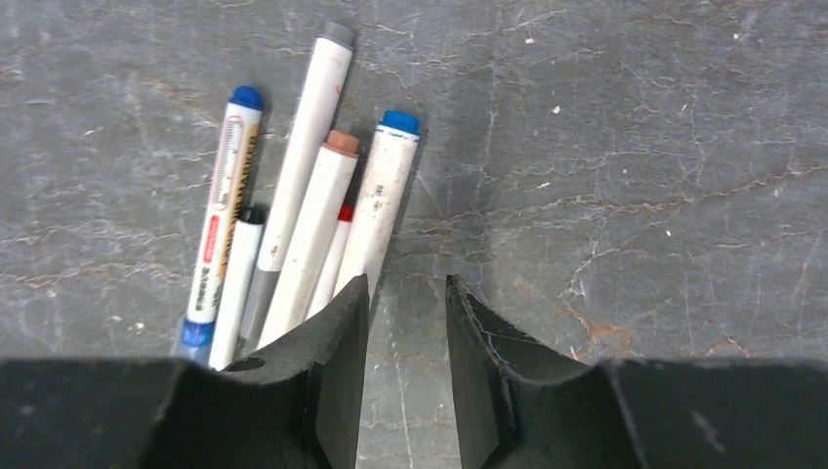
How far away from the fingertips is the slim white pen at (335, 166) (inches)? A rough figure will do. That's about 2in.
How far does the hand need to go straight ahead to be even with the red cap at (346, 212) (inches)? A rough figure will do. 1in more.
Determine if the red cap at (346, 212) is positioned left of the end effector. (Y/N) Y
